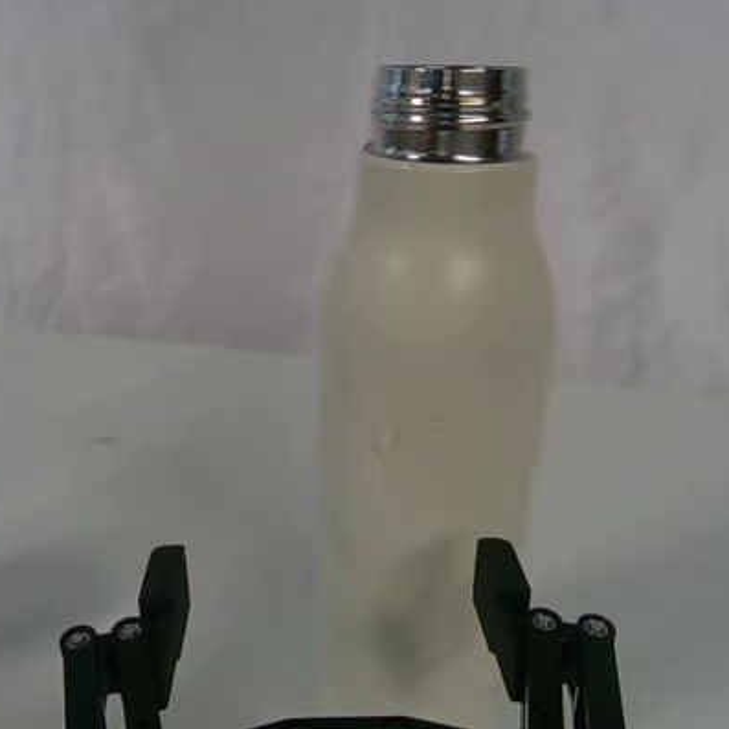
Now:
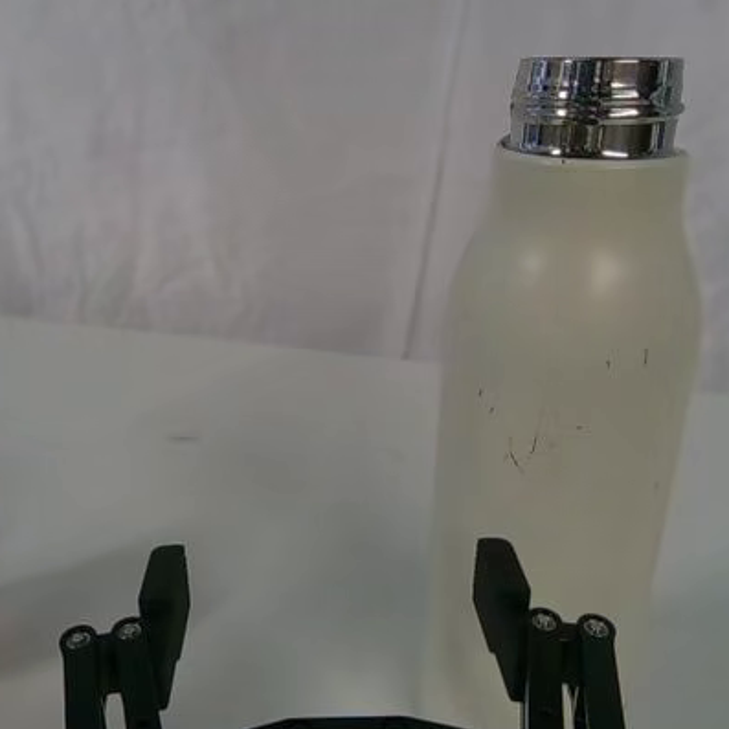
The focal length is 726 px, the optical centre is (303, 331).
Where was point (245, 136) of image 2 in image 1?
[170, 138]
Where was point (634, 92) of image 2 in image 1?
[480, 100]
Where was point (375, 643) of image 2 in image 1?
[278, 637]
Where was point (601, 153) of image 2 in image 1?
[453, 157]
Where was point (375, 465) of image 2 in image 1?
[292, 463]
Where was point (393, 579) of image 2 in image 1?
[301, 574]
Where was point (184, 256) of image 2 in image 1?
[112, 258]
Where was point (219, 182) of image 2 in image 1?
[145, 184]
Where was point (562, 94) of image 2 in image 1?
[416, 101]
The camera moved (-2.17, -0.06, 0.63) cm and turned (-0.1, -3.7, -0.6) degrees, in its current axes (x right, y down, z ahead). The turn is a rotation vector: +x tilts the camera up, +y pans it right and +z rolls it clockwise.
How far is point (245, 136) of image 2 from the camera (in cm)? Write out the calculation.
Match in image 1: (170, 138)
Lens distortion: small
With the camera's turn undone = (170, 138) rotated by (0.1, 3.7, 0.6) degrees = (220, 137)
Shift in x = 220 - 245 = -25 px
Pixels from centre = 220 - 303 = -83 px
Depth = (focal length * move right - pixels from centre * move ahead) / shift = (726 * (-2.17) - (-83) * 0.63) / (-25) = (-1575.42 - (-52.29)) / (-25) = -1523.13 / (-25) = 60.9 cm
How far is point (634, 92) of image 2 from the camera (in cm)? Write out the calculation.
Match in image 1: (480, 100)
Lens distortion: small
With the camera's turn undone = (480, 100) rotated by (0.1, 3.7, 0.6) degrees = (533, 97)
Shift in x = 533 - 634 = -101 px
Pixels from centre = 533 - 303 = 230 px
Depth = (focal length * move right - pixels from centre * move ahead) / shift = (726 * (-2.17) - 230 * 0.63) / (-101) = (-1575.42 - 144.9) / (-101) = -1720.32 / (-101) = 17.0 cm
